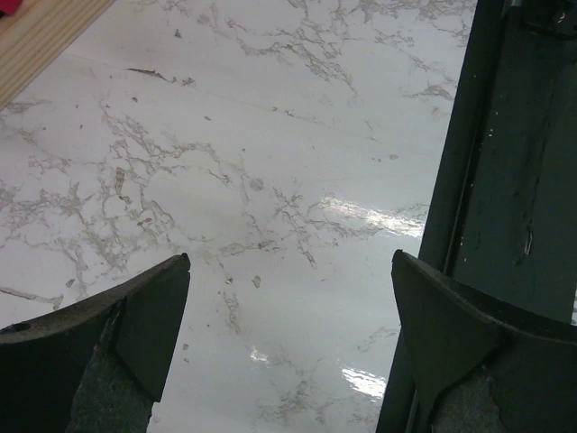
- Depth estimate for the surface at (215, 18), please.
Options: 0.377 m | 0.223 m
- 0.377 m
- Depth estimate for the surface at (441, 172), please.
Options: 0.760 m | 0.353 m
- 0.353 m
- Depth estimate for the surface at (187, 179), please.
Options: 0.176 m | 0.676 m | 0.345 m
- 0.345 m
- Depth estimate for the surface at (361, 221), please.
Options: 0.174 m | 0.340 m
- 0.340 m
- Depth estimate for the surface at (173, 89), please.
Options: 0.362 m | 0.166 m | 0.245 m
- 0.362 m
